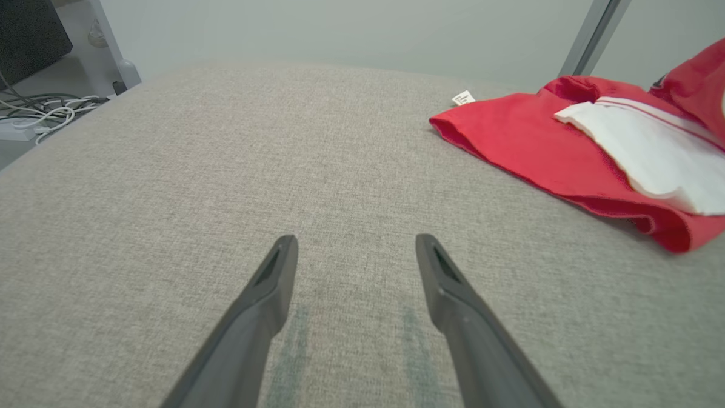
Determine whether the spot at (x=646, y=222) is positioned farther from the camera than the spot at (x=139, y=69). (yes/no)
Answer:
no
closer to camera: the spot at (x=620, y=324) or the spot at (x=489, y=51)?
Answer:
the spot at (x=620, y=324)
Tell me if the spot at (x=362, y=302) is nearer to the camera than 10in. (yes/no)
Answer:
yes
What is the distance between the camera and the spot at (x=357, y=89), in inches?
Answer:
11.9in
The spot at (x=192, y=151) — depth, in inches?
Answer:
8.3in
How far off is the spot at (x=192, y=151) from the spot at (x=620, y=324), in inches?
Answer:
10.6in
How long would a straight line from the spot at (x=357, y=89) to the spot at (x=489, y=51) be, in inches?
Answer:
17.2in
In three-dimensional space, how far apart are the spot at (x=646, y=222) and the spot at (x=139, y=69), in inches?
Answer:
37.6in
